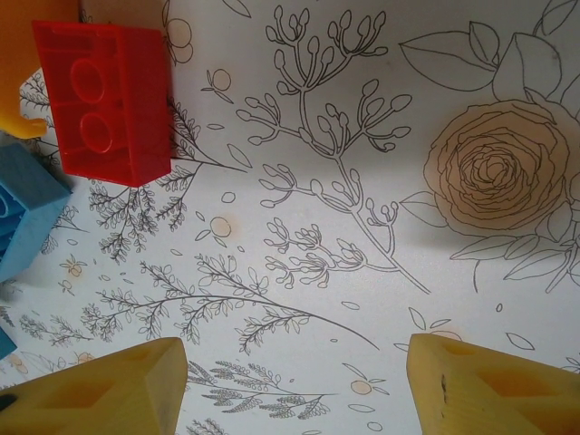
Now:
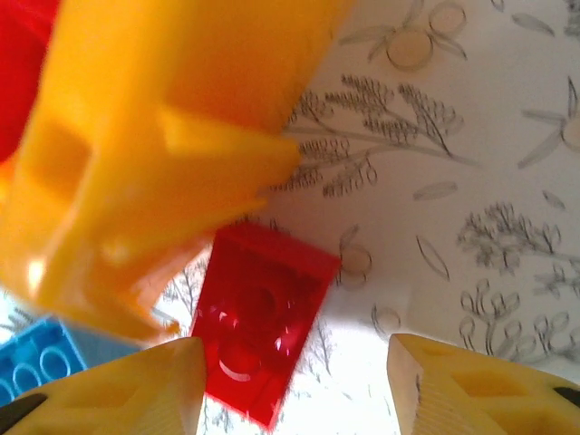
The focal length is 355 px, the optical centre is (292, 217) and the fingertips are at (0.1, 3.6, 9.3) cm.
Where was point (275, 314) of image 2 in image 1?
[102, 84]
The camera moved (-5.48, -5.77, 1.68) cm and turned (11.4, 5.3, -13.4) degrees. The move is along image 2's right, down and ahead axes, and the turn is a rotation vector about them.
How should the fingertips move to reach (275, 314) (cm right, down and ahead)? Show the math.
Same point in image 1: (102, 84)
Lens distortion: small
Without the rotation = (102, 84) rotated by (-11.4, -5.3, 13.4) degrees = (100, 112)
Shift in y = 112 - 314 = -202 px
Pixels from centre = 112 - 217 = -105 px
Depth = (focal length * move down - pixels from centre * move ahead) / shift = (355 * (-5.77) - (-105) * 1.68) / (-202) = (-2048.35 - (-176.4)) / (-202) = -1871.95 / (-202) = 9.3 cm
Right of the camera = (x - centre x) * depth / focal length = (275 - 292) * 9.3 / 355 = -0.4 cm
Down from the camera = (y - centre y) * depth / focal length = (314 - 217) * 9.3 / 355 = 2.5 cm
Offset = (right, down, depth) - fingertips = (-0.4, 2.5, 9.3) - (0.1, 3.6, 9.3) = (-0.5, -1.1, 0.0) cm
If I closed now, would that point be between the fingertips? yes
